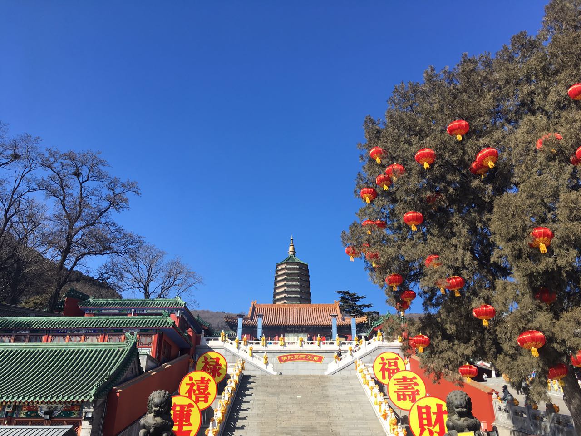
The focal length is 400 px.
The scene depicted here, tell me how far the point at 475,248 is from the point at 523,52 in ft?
19.8

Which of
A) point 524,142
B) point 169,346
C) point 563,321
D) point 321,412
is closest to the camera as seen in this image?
point 563,321

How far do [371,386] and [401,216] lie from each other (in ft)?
24.6

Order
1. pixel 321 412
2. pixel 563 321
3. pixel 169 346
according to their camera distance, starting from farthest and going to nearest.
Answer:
pixel 169 346 > pixel 321 412 > pixel 563 321

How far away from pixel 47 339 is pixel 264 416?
8.36 metres

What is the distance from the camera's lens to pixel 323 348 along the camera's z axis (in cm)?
2097

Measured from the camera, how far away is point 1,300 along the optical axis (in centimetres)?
2295

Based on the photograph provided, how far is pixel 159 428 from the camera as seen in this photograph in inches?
185

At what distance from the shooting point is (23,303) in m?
23.4

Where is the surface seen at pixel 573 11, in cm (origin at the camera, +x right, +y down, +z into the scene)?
(740, -540, 1056)

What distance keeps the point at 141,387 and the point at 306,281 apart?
31.3 m

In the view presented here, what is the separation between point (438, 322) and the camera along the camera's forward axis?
37.0 feet

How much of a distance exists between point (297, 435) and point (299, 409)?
2230 millimetres

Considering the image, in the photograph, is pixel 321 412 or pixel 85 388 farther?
pixel 321 412

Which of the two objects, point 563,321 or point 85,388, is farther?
point 85,388

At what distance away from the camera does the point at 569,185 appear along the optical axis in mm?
8953

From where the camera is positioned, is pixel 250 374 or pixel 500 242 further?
pixel 250 374

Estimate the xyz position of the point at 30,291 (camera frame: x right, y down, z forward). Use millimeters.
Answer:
(-17825, 5059, 27703)

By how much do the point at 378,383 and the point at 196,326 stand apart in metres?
10.8

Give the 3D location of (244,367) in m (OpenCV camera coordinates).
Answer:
(-2.25, 7.37, 19.91)

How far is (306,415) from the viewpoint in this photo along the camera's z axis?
14.2 meters

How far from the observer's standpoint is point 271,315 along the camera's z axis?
97.9 ft

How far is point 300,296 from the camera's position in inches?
1617
